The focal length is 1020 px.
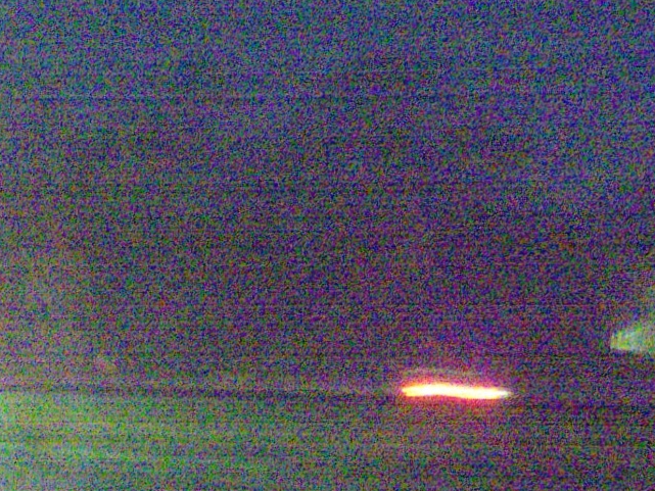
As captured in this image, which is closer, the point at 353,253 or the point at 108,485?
the point at 108,485

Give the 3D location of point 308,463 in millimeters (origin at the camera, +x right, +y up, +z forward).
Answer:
(-227, -2328, 11238)

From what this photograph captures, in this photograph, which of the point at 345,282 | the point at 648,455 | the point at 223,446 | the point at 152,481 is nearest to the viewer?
the point at 648,455

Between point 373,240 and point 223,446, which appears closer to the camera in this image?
point 223,446

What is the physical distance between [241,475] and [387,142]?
4484 cm

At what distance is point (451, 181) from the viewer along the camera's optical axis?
5071 centimetres

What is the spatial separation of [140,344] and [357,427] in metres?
52.3

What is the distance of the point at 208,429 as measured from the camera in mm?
12127

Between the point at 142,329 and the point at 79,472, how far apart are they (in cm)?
5136

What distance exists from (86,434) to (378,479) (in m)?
4.31

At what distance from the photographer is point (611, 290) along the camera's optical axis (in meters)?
49.2

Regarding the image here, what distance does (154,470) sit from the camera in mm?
11897

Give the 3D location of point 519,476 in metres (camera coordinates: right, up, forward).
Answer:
(1.74, -2.12, 9.99)

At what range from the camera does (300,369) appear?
52.1 m

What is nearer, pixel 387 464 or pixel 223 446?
pixel 387 464

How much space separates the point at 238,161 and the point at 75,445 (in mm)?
49479

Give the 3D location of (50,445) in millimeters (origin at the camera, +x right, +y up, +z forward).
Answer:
(-3676, -2589, 13089)

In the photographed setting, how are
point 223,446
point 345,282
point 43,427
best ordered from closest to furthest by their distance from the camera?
point 223,446 → point 43,427 → point 345,282

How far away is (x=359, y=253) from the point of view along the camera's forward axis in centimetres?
5393

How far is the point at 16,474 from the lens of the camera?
11.0 metres

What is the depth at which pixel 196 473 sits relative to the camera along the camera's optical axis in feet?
37.7

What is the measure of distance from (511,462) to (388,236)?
45.1m

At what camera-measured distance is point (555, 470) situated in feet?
33.3
